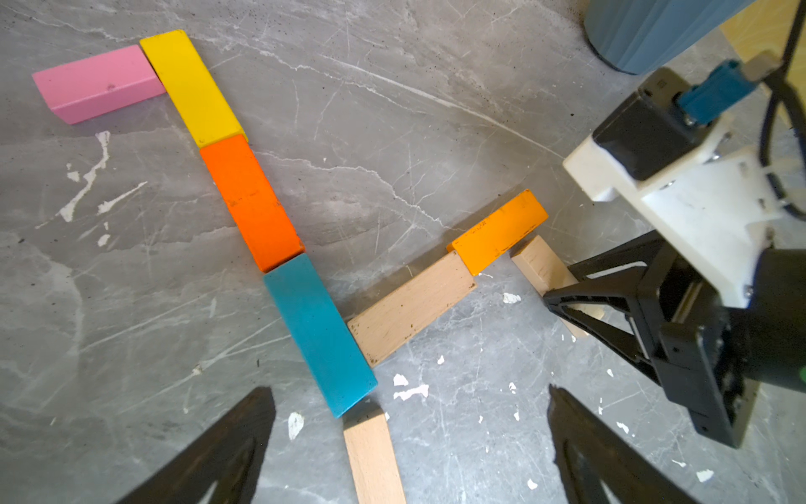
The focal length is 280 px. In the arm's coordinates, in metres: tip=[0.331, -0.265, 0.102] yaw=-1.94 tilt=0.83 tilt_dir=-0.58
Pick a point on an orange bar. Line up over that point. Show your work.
Orange bar: pixel (273, 240)
Where the gripper would land: (375, 380)
Offset right in the picture ≈ -0.069 m
Offset up in the picture ≈ 0.077 m
Picture right, in the arm's axes = (cos(yaw), sin(yaw)) = (cos(-1.94), sin(-1.94)) = (-0.361, -0.933)
Picture up, in the arm's axes = (-sin(yaw), cos(yaw)) = (0.933, -0.361)
Move = offset right × picture right + offset up × picture up = -0.069 × (-0.361, -0.933) + 0.077 × (0.933, -0.361) = (0.097, 0.037) m
Goal = tip + move = (0.331, -0.265) + (0.097, 0.037) = (0.428, -0.228) m
Length of the move = √(0.097² + 0.037²) = 0.104 m
Lined up to begin with (within 0.02 m)? 0.104 ≥ 0.02, so no
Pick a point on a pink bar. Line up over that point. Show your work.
Pink bar: pixel (99, 85)
Where the gripper would land: (375, 380)
Offset right in the picture ≈ -0.186 m
Offset up in the picture ≈ 0.167 m
Picture right, in the arm's axes = (cos(yaw), sin(yaw)) = (cos(-1.94), sin(-1.94)) = (-0.361, -0.933)
Picture up, in the arm's axes = (-sin(yaw), cos(yaw)) = (0.933, -0.361)
Move = offset right × picture right + offset up × picture up = -0.186 × (-0.361, -0.933) + 0.167 × (0.933, -0.361) = (0.223, 0.113) m
Goal = tip + move = (0.331, -0.265) + (0.223, 0.113) = (0.554, -0.152) m
Length of the move = √(0.223² + 0.113²) = 0.250 m
Lined up to begin with (within 0.02 m)? 0.250 ≥ 0.02, so no
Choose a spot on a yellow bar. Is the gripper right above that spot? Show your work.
Yellow bar: pixel (211, 121)
Where the gripper would land: (375, 380)
Offset right in the picture ≈ -0.118 m
Offset up in the picture ≈ 0.153 m
Picture right, in the arm's axes = (cos(yaw), sin(yaw)) = (cos(-1.94), sin(-1.94)) = (-0.361, -0.933)
Picture up, in the arm's axes = (-sin(yaw), cos(yaw)) = (0.933, -0.361)
Move = offset right × picture right + offset up × picture up = -0.118 × (-0.361, -0.933) + 0.153 × (0.933, -0.361) = (0.185, 0.055) m
Goal = tip + move = (0.331, -0.265) + (0.185, 0.055) = (0.516, -0.210) m
Length of the move = √(0.185² + 0.055²) = 0.193 m
Lined up (within 0.02 m)? 0.193 ≥ 0.02, so no
